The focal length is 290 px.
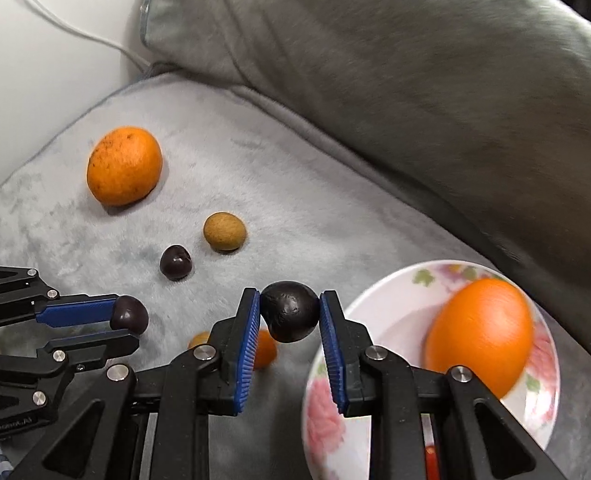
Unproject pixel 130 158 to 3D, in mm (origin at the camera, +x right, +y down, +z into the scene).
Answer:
(-130, -63, 193)

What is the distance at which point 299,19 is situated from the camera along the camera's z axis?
171mm

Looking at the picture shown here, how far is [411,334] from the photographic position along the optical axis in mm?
165

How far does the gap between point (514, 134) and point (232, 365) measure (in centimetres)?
17.8

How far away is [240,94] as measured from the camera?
0.980ft

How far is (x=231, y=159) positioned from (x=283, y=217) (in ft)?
0.26

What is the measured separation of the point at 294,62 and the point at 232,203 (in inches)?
5.19

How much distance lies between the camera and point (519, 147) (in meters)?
0.12

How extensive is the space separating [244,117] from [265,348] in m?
0.23

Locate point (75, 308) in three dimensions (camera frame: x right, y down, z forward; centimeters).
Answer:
(-12.9, 4.3, 13.0)

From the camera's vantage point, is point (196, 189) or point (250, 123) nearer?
point (196, 189)

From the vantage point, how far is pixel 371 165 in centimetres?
24.4

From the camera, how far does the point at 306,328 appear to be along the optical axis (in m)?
0.12

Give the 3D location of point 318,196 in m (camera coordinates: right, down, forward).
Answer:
(0.018, -0.035, 0.229)

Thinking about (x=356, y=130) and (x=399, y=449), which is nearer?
(x=399, y=449)

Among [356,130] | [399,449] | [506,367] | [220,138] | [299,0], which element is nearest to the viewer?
[399,449]

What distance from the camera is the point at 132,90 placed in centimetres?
32.0

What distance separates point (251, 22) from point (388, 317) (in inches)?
10.51

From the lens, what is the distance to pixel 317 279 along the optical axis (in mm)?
193

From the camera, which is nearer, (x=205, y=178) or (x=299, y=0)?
(x=299, y=0)

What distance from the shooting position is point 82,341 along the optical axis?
0.368 ft

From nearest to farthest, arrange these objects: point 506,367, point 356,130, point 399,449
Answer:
point 399,449, point 506,367, point 356,130

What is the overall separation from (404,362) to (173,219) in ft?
0.65
